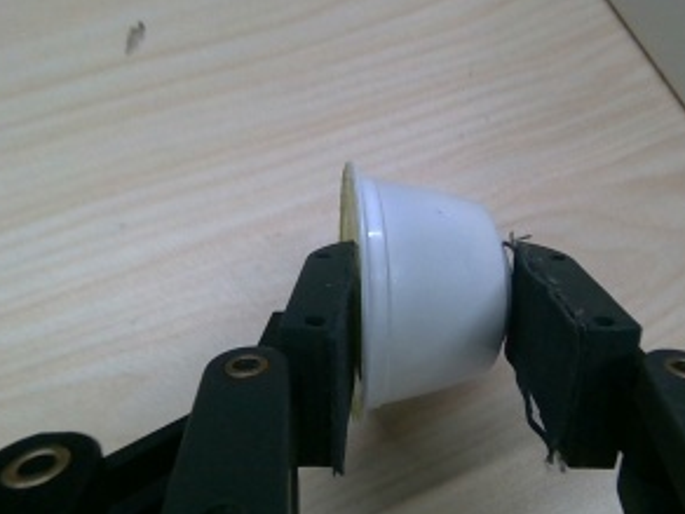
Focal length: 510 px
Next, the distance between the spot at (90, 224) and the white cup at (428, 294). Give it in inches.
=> Best guess: 4.4 inches.
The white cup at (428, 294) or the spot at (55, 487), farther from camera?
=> The white cup at (428, 294) sits farther back.
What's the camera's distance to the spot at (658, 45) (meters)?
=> Somewhere near 0.158 meters.
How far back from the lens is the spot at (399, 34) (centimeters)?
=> Roughly 18.0 centimeters.
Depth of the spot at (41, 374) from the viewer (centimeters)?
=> Approximately 13.5 centimeters.
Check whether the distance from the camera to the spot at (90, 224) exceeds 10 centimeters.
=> Yes.
